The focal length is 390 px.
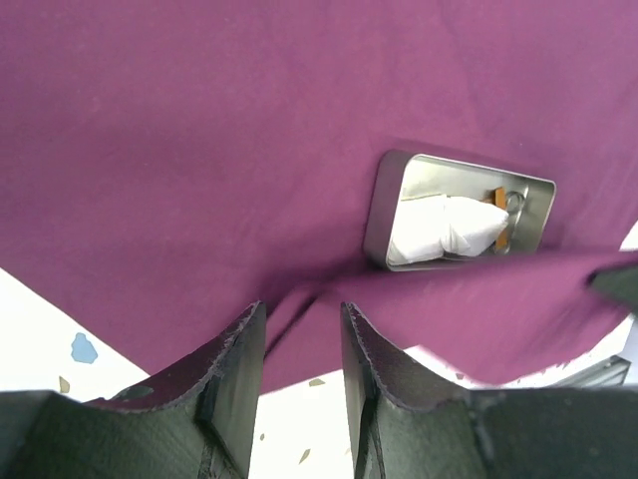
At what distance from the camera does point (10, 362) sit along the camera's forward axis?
0.663 ft

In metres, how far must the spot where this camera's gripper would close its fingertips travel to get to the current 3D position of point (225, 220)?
0.112

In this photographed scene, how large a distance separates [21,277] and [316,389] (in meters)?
0.222

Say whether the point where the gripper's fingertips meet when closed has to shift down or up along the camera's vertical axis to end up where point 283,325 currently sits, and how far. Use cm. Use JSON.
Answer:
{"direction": "down", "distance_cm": 3.1}

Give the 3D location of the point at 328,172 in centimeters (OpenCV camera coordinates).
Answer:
(0.2, -4.8, 26.6)

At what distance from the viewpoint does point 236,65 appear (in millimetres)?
215

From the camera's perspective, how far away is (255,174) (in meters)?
0.240

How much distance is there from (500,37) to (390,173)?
156 mm

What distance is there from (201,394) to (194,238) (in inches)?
6.86

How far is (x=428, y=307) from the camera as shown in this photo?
24.3 centimetres

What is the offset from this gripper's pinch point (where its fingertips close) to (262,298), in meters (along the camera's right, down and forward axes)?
(-0.035, 0.014, 0.120)

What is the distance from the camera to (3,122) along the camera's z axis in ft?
0.562

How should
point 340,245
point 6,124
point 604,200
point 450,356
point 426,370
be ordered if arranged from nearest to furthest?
point 426,370, point 6,124, point 450,356, point 340,245, point 604,200

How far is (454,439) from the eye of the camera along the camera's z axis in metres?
0.037

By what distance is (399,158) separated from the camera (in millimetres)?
274

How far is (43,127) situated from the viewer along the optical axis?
0.587 ft

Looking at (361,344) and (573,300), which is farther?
(573,300)

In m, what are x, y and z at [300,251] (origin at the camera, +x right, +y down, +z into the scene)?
(-0.018, 0.006, 0.273)

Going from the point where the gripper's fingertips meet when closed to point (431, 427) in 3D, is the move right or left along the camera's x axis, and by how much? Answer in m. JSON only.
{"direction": "right", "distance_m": 0.020}

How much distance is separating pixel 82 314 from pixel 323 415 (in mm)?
214

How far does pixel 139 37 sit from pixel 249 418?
18.4 cm

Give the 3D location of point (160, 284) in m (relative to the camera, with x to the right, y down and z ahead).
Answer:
(-0.098, 0.025, 0.229)

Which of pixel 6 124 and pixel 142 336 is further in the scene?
pixel 142 336

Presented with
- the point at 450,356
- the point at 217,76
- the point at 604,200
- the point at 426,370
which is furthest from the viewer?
the point at 604,200

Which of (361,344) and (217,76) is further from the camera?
(217,76)

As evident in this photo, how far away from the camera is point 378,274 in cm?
28.0

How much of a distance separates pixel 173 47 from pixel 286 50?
6.4cm
